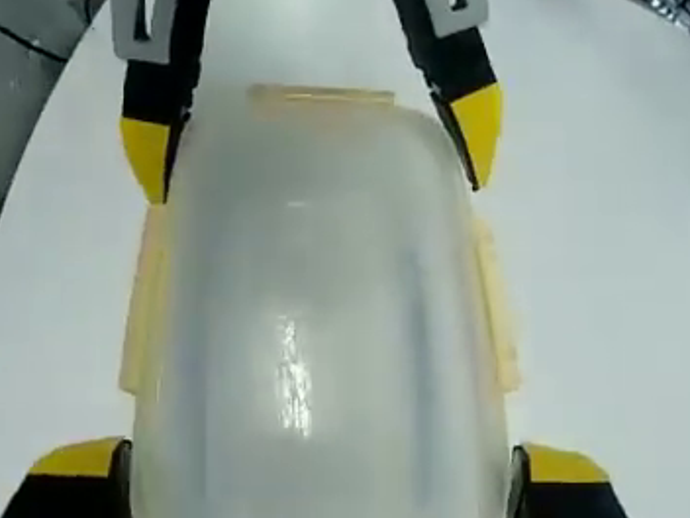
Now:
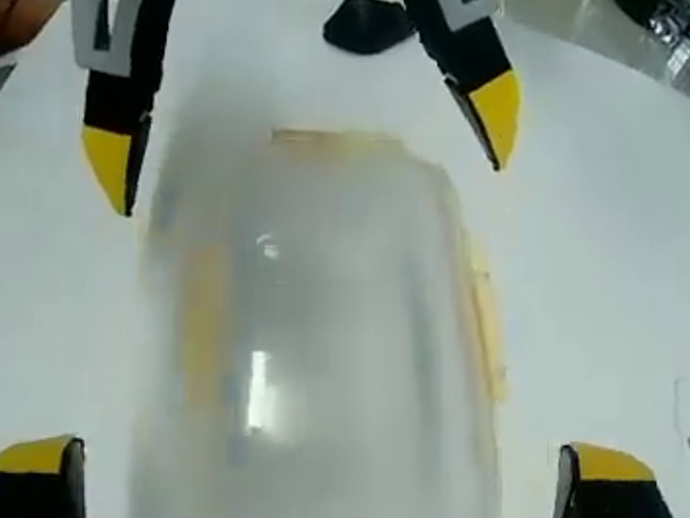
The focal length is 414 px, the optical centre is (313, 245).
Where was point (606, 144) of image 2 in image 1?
[593, 24]
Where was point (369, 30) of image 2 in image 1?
out of view
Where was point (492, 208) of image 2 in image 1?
[516, 36]
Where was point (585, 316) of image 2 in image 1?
[596, 100]
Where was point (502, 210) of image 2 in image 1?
[523, 38]
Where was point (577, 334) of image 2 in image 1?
[594, 107]
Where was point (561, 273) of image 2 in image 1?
[573, 75]
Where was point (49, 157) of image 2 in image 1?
hidden
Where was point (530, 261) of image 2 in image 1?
[549, 64]
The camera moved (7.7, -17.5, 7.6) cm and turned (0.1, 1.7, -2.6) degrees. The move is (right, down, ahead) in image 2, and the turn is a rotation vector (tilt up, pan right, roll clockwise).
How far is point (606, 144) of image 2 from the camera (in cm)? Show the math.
In image 1: (593, 24)
Lens distortion: too large to triangulate
Estimated depth ≈ 33.8 cm
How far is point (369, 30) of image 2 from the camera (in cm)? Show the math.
In image 1: out of view, so can't triangulate
Estimated depth ≈ 33.2 cm
